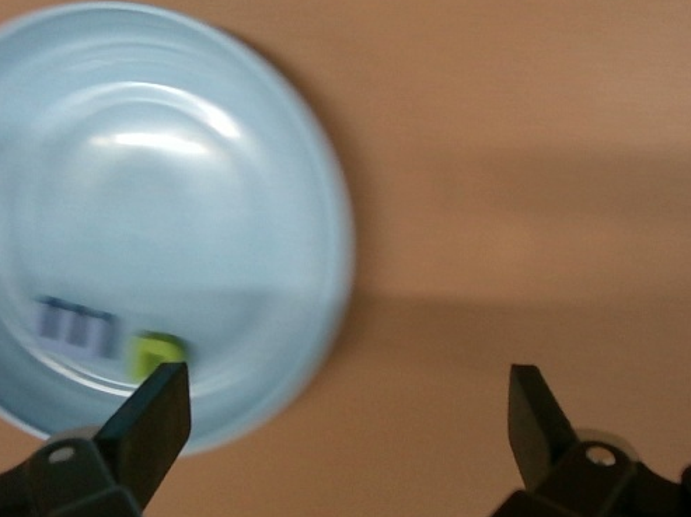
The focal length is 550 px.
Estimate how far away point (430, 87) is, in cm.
24.5
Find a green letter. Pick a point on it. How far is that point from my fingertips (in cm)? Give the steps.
Where the fingertips would meet: pixel (348, 394), depth ≈ 16.4 cm
Green letter: pixel (154, 349), depth ≈ 25.3 cm
Ahead = object depth - fingertip depth = 25.3 - 16.4 = 8.9 cm
Right of the fingertips ≈ -9.7 cm
Down from the fingertips ≈ 1.3 cm
Straight-line distance = √(ahead² + right² + down²) = √(8.9² + (-9.7)² + 1.3²) = 13.2 cm
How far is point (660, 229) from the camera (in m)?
0.25
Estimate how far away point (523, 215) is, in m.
0.25
